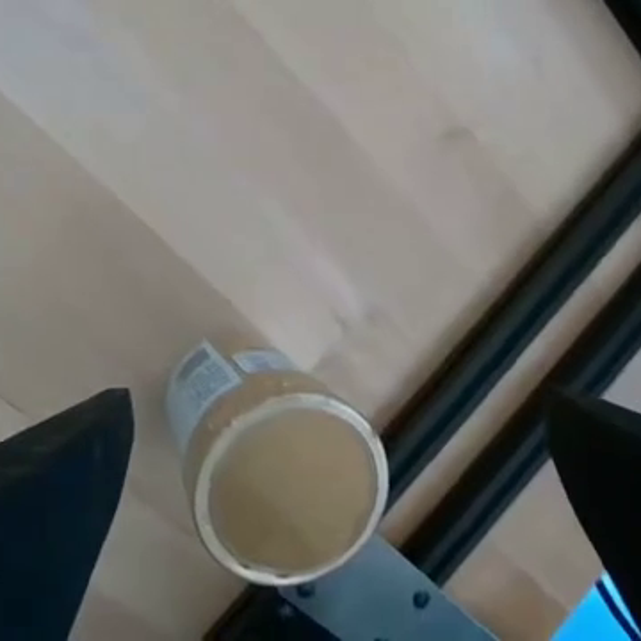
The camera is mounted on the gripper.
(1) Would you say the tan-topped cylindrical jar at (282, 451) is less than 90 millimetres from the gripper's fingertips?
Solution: Yes
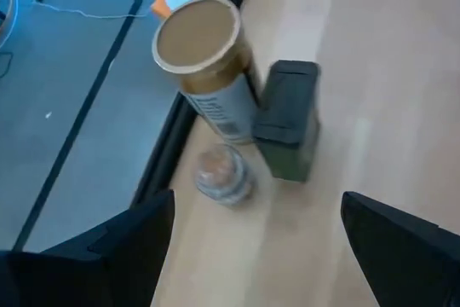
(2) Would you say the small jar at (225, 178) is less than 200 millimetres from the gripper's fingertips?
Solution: Yes
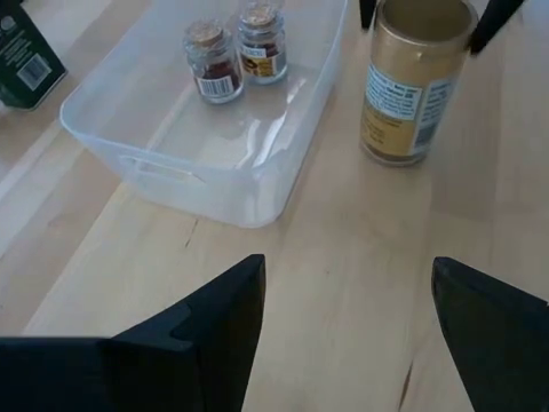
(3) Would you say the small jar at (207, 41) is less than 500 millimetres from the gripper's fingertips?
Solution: Yes
